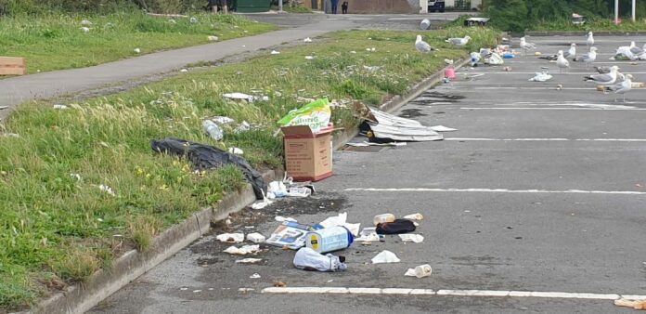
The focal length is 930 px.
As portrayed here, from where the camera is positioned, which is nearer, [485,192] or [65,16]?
[485,192]

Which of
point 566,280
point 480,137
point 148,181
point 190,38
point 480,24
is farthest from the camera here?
point 480,24

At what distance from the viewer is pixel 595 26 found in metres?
38.3

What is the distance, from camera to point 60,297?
5.57 m

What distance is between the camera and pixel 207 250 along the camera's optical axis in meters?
7.32

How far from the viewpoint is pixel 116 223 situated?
691 centimetres

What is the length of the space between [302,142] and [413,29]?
95.1 ft

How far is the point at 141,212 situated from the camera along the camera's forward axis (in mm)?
7258

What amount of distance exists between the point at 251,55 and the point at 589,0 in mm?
22129

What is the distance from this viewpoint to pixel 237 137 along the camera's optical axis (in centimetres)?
1069

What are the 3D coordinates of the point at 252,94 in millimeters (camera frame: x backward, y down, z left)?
(-13438, -901, 1008)

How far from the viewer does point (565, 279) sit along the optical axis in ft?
21.1

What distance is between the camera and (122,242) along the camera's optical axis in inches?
257

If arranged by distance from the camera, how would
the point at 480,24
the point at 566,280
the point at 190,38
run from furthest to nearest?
the point at 480,24 > the point at 190,38 > the point at 566,280

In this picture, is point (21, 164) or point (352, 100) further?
point (352, 100)

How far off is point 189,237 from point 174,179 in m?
0.90

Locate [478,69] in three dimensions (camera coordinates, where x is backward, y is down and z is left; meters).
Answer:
(-24.67, -2.32, -4.10)

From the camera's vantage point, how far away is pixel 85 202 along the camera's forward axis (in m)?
7.21

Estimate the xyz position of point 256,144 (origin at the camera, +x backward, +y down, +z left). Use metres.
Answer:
(-10.42, -0.14, 0.74)

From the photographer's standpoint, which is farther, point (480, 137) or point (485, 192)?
point (480, 137)

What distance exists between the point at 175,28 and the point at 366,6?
29.9 metres

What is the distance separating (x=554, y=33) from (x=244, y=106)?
27.9 meters

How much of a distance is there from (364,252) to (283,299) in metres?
1.26
